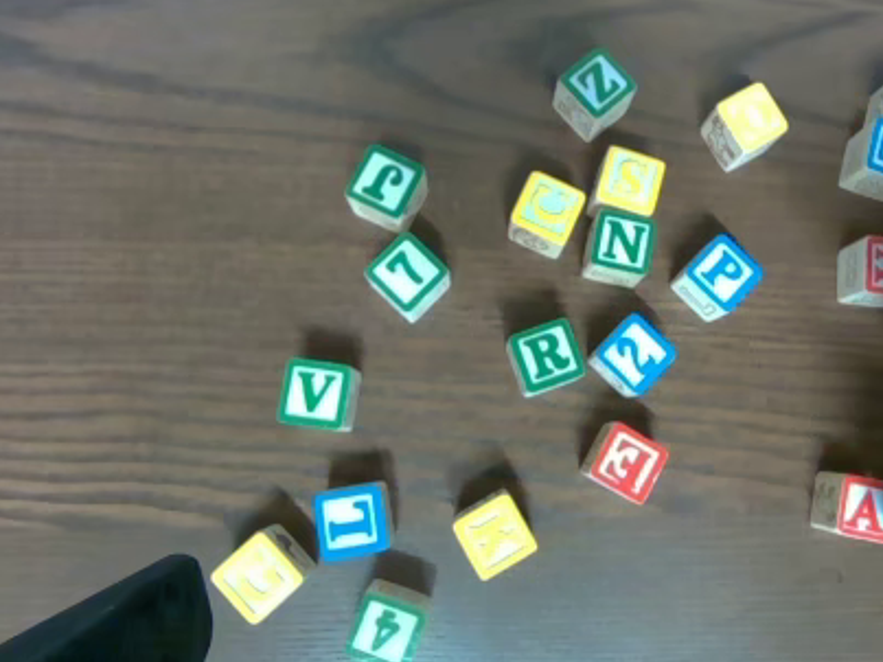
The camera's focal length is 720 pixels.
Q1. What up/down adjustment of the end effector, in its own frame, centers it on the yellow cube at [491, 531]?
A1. It's 5.9 inches down in the gripper's frame.

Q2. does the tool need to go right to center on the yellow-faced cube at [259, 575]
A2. No

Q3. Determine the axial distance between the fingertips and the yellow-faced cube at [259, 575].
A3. I'd say 6.6 inches.

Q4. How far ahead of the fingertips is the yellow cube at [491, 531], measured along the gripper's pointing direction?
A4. Approx. 7.4 inches.

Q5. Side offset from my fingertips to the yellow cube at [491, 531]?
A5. My estimate is 0.9 inches left.

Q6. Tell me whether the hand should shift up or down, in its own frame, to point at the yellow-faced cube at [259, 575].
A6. Go down.

